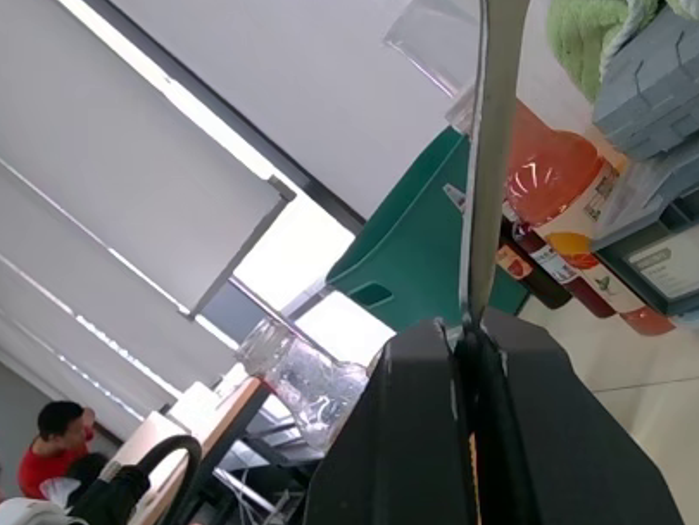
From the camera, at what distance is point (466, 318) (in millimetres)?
86

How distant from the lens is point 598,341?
1.582 feet

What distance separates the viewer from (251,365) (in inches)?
17.06

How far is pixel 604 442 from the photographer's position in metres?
0.065

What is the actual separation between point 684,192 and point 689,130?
2.01 inches

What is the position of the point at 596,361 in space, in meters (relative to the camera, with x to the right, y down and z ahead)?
(0.174, 0.070, 0.466)

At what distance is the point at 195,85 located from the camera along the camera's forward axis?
4.598ft

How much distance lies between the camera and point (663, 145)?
1.152 feet

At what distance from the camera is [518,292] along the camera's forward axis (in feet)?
2.072

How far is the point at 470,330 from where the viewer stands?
8.5 cm

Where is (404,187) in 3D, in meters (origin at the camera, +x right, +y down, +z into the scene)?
(0.065, -0.086, 0.785)

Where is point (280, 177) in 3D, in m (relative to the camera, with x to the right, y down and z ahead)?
(-0.146, -0.182, 1.485)

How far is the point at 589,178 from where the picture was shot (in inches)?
15.72

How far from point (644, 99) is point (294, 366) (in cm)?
25.4
